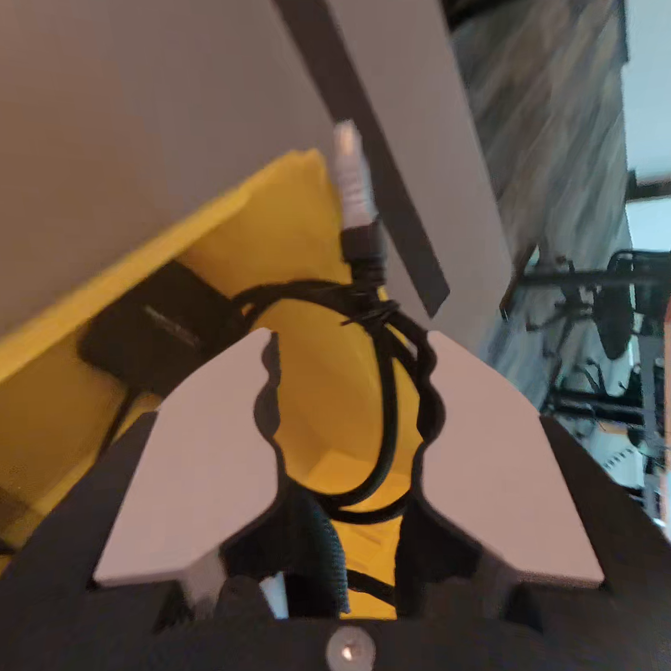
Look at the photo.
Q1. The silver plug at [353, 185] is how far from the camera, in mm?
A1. 148 mm

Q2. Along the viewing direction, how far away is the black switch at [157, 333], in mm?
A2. 202 mm

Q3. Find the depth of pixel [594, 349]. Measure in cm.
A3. 369.1 cm

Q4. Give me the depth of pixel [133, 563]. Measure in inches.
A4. 2.4 in

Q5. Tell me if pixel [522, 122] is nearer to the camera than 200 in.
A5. yes

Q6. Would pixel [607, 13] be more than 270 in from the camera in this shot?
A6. no

